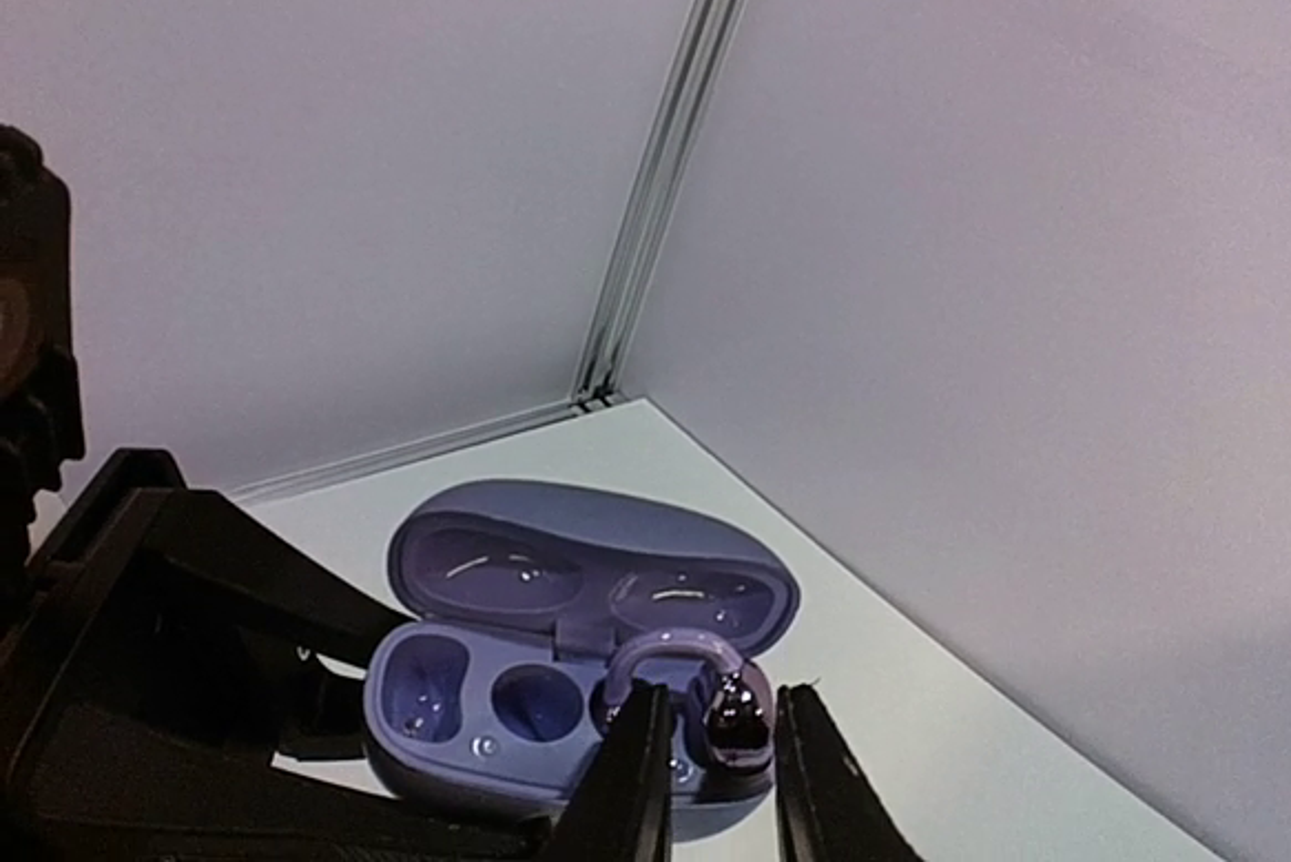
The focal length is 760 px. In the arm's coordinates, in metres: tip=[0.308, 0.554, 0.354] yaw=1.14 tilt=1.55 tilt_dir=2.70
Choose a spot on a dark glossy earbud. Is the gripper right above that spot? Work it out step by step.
Dark glossy earbud: at (731, 694)
Spot straight below the gripper: (708, 738)
Gap right in the picture ≈ 0.002 m
Gap up in the picture ≈ 0.006 m
Picture right, in the arm's axes = (cos(yaw), sin(yaw)) = (cos(1.14), sin(1.14)) = (0.418, 0.909)
Picture up, in the arm's axes = (-sin(yaw), cos(yaw)) = (-0.909, 0.418)
Move = gap right * picture right + gap up * picture up = 0.002 * (0.418, 0.909) + 0.006 * (-0.909, 0.418) = (-0.005, 0.004) m
Target = tip + move = (0.308, 0.554) + (-0.005, 0.004) = (0.303, 0.558) m
Distance to move = sqrt((-0.005)^2 + 0.004^2) = 0.006 m
Lined up (within 0.02 m)? 0.006 < 0.02, so yes
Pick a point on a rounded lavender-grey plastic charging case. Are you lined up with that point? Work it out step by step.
Rounded lavender-grey plastic charging case: at (528, 579)
Spot straight below the gripper: (708, 738)
Gap right in the picture ≈ -0.030 m
Gap up in the picture ≈ 0.019 m
Picture right, in the arm's axes = (cos(yaw), sin(yaw)) = (cos(1.14), sin(1.14)) = (0.418, 0.909)
Picture up, in the arm's axes = (-sin(yaw), cos(yaw)) = (-0.909, 0.418)
Move = gap right * picture right + gap up * picture up = -0.030 * (0.418, 0.909) + 0.019 * (-0.909, 0.418) = (-0.030, -0.019) m
Target = tip + move = (0.308, 0.554) + (-0.030, -0.019) = (0.278, 0.535) m
Distance to move = sqrt((-0.030)^2 + (-0.019)^2) = 0.036 m
Lined up (within 0.02 m)? 0.036 >= 0.02, so no
